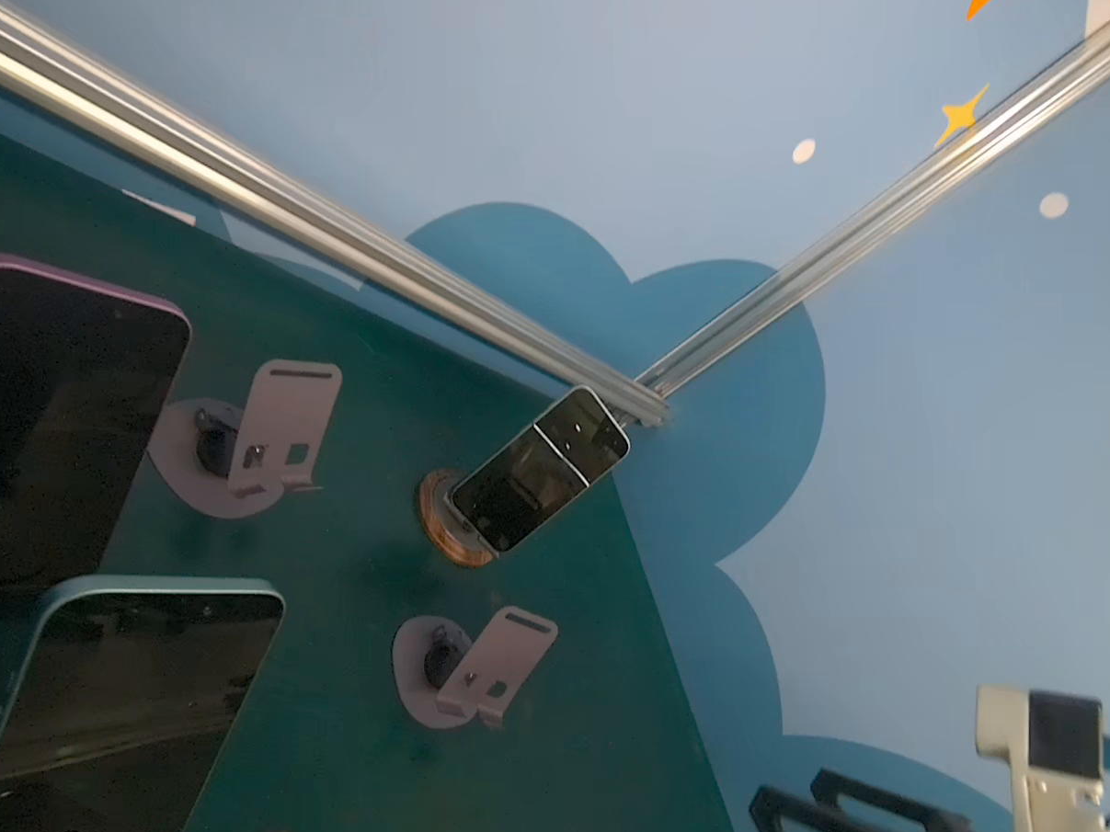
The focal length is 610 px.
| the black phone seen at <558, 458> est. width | 66 mm. |
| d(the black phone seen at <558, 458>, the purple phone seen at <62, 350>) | 312 mm. |
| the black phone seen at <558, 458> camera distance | 496 mm. |
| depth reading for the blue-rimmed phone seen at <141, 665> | 198 mm. |
